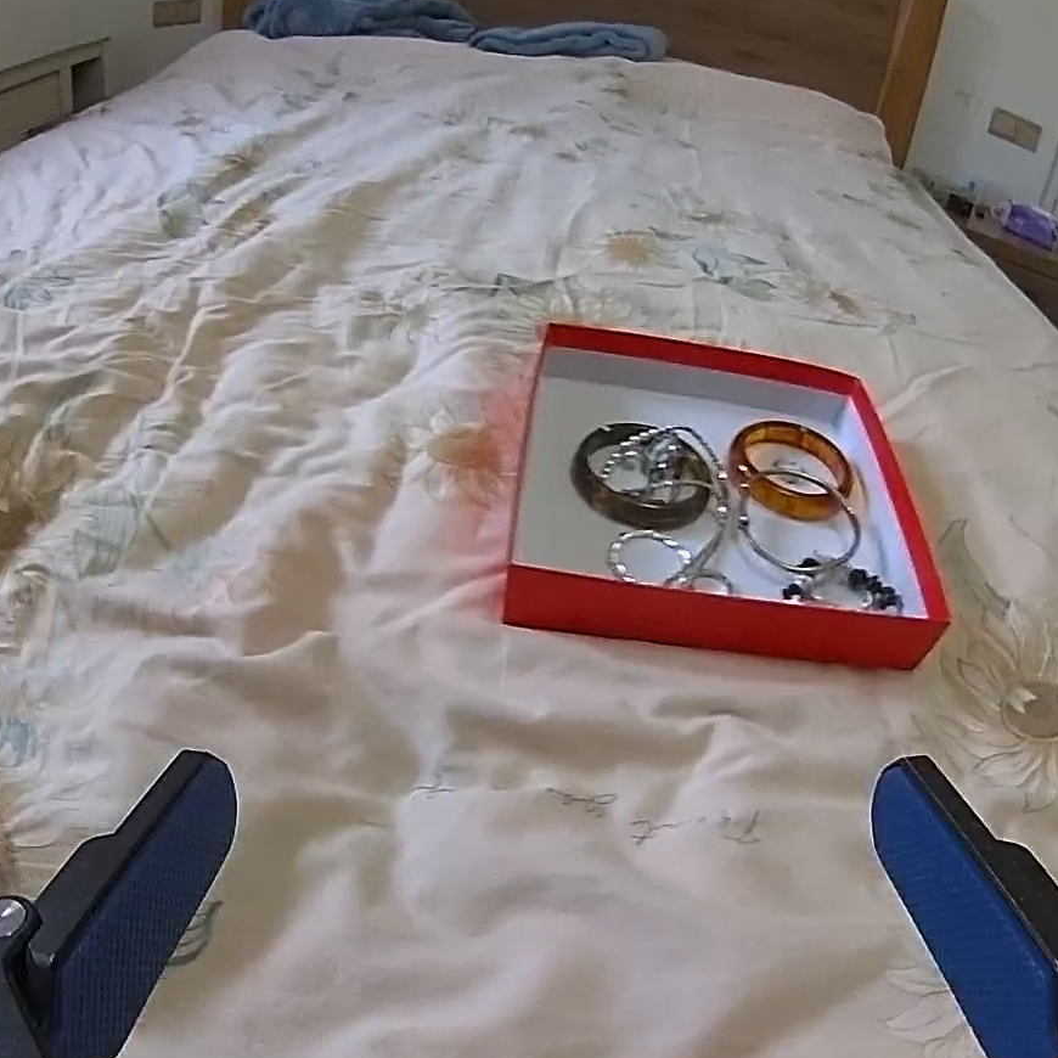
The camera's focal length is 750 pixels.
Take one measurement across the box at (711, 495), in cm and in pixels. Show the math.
Physical span: about 21.6 cm
Edges: (518, 472), (919, 520)
Apparent span = sqrt((919 - 518)^2 + (520 - 472)^2) = 404 px
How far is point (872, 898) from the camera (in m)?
0.24
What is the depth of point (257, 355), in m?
0.45
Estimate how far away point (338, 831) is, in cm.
24.5
